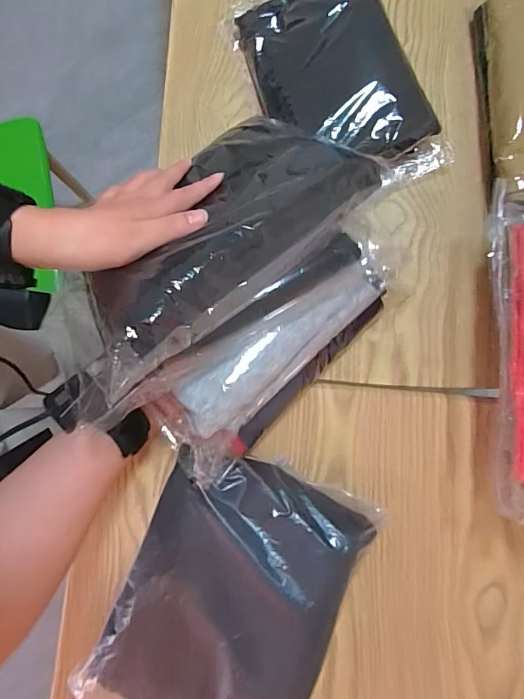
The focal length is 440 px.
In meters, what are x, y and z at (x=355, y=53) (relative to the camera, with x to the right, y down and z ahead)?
(0.106, -0.338, 0.441)

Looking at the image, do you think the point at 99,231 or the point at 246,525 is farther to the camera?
the point at 246,525

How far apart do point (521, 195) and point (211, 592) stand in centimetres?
49.1

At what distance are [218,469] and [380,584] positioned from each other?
0.676ft

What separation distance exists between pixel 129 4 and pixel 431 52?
4.375 ft

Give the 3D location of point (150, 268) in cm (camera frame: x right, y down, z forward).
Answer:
(-7.8, -6.0, 29.8)

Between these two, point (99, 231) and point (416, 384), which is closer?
point (99, 231)

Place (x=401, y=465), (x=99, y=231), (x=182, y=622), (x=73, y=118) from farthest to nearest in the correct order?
1. (x=73, y=118)
2. (x=401, y=465)
3. (x=182, y=622)
4. (x=99, y=231)

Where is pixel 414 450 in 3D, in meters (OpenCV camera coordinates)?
(0.161, 0.097, 0.499)

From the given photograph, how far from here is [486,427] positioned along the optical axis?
48.9 cm

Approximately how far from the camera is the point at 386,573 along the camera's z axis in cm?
50.3

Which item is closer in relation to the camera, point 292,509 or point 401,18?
point 292,509

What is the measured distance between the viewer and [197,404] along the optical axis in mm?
370

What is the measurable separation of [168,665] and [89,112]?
139.4 cm

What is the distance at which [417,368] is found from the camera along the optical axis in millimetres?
505

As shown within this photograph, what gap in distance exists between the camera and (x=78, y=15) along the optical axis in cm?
130.8

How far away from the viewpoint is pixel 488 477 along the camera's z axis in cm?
49.1

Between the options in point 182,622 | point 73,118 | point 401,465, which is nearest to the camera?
point 182,622

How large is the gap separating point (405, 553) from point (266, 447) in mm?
175

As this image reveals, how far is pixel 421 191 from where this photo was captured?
49.3 cm

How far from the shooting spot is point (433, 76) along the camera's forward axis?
0.50m

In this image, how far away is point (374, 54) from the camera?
43.6cm

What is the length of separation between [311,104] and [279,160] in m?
0.16
